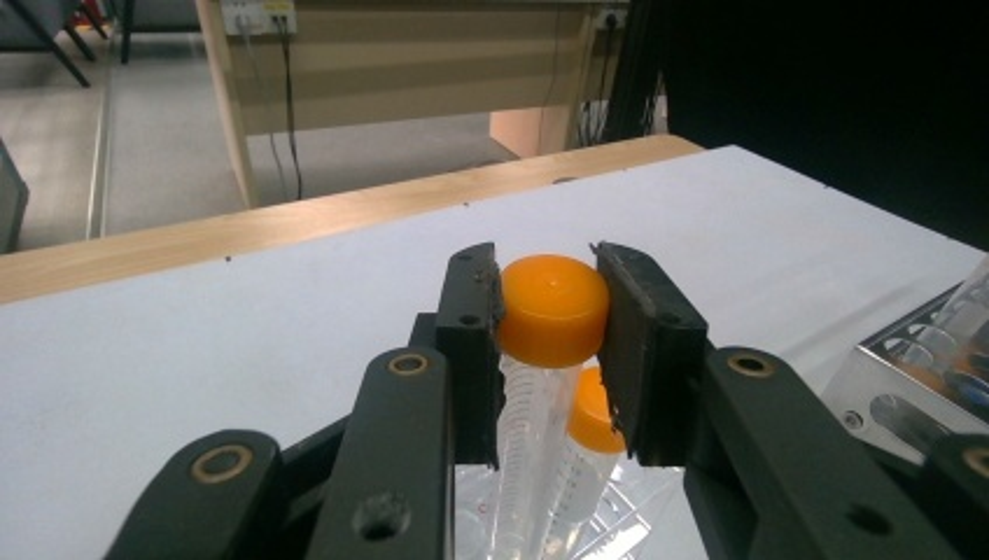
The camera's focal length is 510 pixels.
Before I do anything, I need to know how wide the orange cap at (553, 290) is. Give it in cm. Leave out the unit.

1.9

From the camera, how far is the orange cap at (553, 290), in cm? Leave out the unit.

9.7

